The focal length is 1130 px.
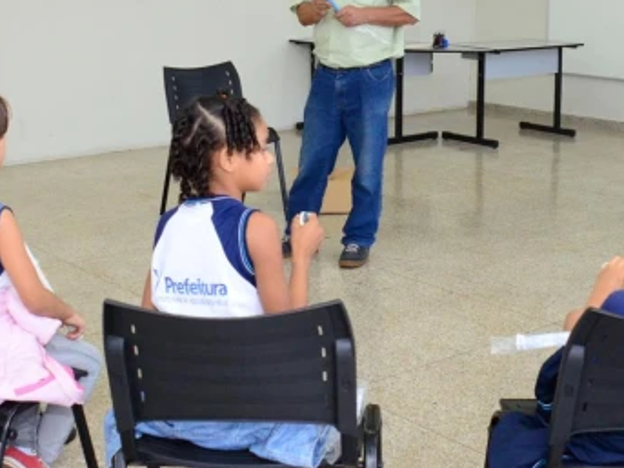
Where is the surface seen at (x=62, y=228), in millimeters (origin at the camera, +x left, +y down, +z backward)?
(1155, -24, -5315)

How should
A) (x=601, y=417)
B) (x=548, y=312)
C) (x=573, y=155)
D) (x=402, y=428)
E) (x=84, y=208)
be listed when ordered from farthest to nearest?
1. (x=573, y=155)
2. (x=84, y=208)
3. (x=548, y=312)
4. (x=402, y=428)
5. (x=601, y=417)

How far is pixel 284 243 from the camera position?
15.5 ft

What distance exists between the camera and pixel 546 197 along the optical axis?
578 cm

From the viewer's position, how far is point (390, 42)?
15.0 feet

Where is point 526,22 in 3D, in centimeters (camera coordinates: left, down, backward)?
(-165, -162, -862)

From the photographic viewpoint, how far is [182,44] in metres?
7.59

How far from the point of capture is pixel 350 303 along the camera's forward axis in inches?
162

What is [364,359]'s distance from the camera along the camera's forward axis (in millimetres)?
3521

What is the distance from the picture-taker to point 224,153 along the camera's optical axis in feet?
6.96

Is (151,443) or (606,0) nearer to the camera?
(151,443)

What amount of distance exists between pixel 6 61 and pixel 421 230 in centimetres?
309

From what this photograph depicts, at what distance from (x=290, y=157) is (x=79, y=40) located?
1.51 metres

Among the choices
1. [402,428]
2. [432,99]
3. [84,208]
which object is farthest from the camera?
[432,99]

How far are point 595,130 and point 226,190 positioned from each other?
6.28 metres

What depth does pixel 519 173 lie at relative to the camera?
21.1 ft

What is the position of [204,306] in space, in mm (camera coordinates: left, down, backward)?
(198, 135, -2104)

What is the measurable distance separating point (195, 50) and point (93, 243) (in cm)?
294

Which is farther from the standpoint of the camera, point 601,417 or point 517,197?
point 517,197

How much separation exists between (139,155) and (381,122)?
301 centimetres

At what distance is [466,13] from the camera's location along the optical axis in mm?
9026

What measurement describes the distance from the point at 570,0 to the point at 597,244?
389cm

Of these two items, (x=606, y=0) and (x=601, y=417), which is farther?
(x=606, y=0)
